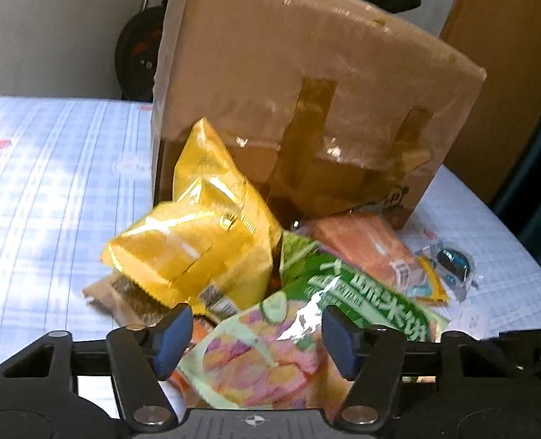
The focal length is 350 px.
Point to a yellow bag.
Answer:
(196,239)

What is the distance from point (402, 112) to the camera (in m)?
0.271

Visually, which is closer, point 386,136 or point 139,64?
point 386,136

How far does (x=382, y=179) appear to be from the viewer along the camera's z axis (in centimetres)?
31.4

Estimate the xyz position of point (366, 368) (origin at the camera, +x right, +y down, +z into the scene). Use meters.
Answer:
(0.023, 0.036, 0.078)

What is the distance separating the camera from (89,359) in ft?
0.274

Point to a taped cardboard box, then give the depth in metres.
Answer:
(300, 97), 0.237 metres

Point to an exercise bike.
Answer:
(140, 45)

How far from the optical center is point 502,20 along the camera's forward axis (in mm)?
558

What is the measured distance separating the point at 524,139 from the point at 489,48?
22.1cm

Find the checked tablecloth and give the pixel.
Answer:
(3, 202)

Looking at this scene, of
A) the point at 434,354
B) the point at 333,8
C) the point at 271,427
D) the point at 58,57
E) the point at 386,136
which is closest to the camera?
the point at 271,427

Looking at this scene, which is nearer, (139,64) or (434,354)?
(434,354)

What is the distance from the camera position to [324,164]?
283 mm

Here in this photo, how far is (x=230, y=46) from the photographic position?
7.72 inches

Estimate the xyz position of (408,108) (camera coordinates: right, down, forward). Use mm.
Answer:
(115, -92, 270)

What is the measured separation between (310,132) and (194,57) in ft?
0.339

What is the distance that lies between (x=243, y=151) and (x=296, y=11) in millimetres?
107

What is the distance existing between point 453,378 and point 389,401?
0.018m

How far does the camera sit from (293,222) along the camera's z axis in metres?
0.310

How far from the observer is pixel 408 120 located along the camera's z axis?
0.278 metres

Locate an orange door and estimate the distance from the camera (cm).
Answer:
[521, 27], 54.4 cm
